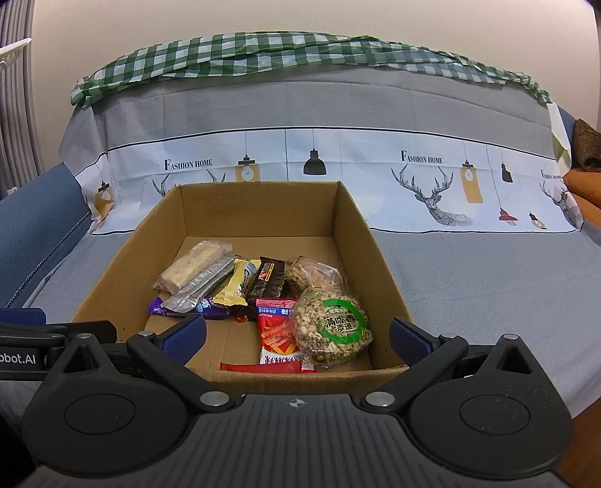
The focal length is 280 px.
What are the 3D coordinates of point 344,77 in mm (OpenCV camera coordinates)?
(119, -444, 611)

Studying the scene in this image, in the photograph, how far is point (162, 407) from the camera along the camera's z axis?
0.050 metres

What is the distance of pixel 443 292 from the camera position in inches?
15.75

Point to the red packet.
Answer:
[276,330]

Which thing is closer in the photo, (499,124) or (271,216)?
(271,216)

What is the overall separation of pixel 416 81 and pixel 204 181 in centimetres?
63.5

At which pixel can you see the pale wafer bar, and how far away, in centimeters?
(191, 264), 37.0 centimeters

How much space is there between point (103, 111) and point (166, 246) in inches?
20.41

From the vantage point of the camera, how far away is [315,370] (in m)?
0.250

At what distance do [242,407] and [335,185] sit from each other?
0.418 m

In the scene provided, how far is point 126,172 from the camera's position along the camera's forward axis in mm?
616

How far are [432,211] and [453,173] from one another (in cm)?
16.2

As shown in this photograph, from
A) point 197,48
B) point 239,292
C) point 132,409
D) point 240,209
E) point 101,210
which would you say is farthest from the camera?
point 101,210

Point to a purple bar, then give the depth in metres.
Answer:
(210, 312), 0.320 metres

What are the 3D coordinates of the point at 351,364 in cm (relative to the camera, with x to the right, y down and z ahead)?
(5.5, 11.5, 26.7)

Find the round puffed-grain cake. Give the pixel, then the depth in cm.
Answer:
(332, 326), 26.9 cm

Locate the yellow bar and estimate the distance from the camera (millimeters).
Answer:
(236, 286), 319 millimeters

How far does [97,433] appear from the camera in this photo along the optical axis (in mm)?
36

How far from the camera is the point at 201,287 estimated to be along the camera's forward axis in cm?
34.2

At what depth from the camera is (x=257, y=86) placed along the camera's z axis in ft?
1.975

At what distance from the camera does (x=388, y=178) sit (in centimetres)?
67.6

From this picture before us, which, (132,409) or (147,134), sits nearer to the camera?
(132,409)

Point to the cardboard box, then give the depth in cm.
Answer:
(353, 225), 36.3 cm
